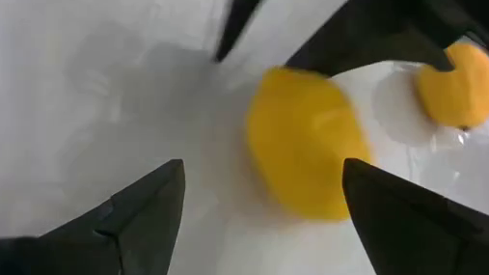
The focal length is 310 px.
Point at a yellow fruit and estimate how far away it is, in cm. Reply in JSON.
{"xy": [303, 128], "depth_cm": 11.5}
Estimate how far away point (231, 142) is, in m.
0.14
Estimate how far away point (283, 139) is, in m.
0.12
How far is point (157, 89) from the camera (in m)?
0.13
